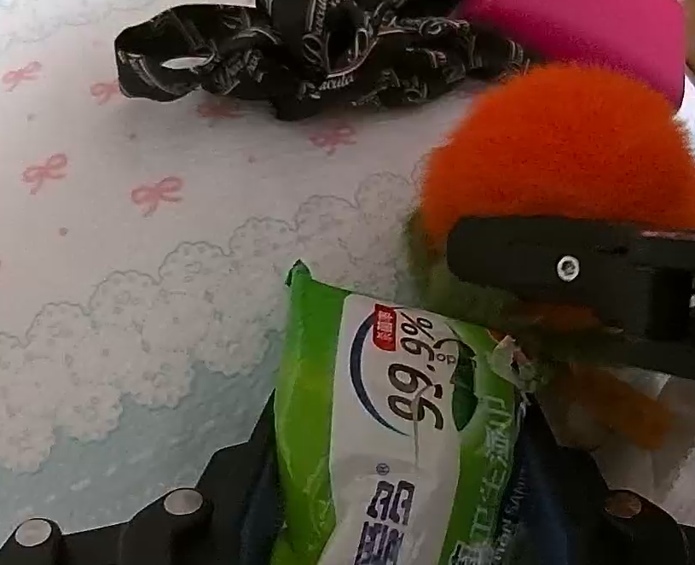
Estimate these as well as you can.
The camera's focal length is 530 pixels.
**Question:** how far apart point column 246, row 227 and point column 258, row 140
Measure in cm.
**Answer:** 3.1 cm

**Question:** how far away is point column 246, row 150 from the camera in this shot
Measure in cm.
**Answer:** 15.6 cm

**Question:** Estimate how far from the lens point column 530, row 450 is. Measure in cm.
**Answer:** 9.2 cm

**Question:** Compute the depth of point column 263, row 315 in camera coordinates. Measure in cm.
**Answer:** 13.6 cm

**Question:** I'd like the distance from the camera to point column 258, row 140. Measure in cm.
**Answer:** 15.8 cm

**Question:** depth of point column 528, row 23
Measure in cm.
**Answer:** 15.5 cm

